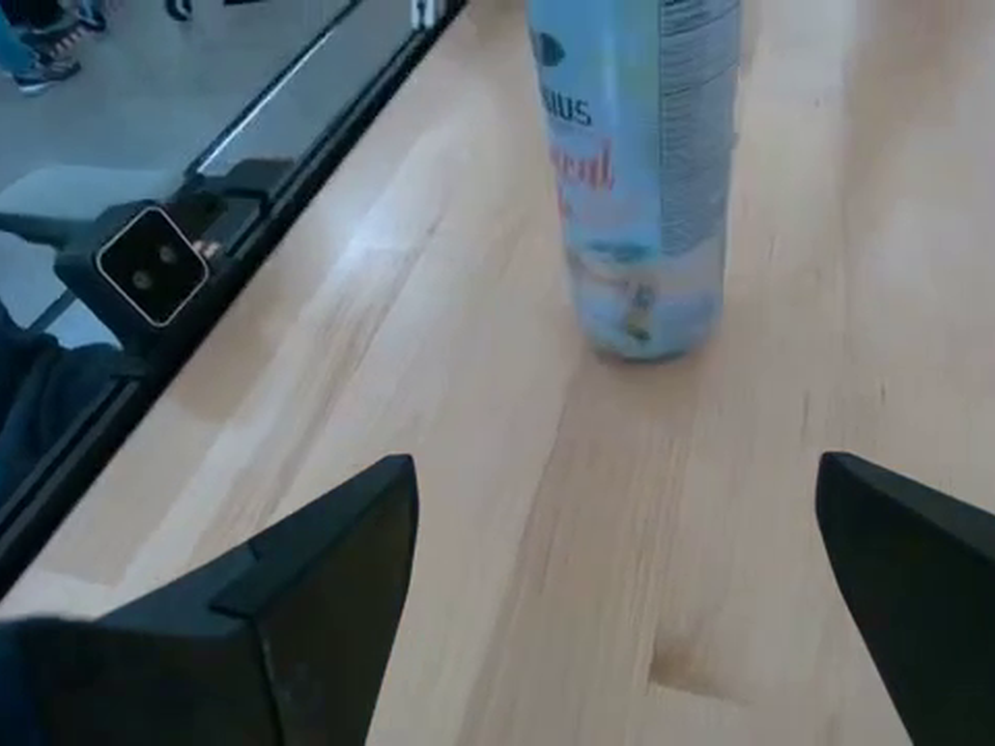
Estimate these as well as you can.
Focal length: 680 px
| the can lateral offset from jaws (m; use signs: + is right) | 0.012 |
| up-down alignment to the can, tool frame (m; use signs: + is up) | 0.041 |
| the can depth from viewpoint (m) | 0.190 |
